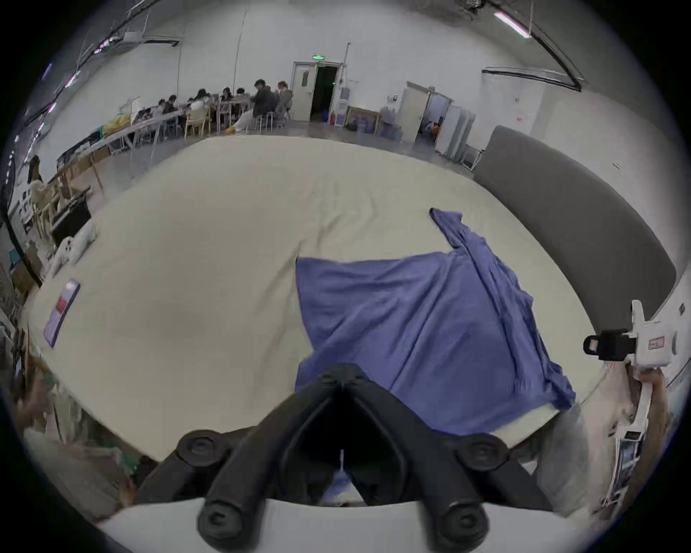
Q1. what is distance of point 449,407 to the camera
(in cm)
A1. 21.3 centimeters

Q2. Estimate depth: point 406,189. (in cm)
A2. 67.5 centimeters

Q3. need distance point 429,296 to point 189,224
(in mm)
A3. 513 millimeters

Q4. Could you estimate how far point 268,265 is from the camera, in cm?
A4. 32.0 centimeters

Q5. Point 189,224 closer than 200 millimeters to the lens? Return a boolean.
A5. False

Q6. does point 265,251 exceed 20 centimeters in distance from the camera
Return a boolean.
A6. True

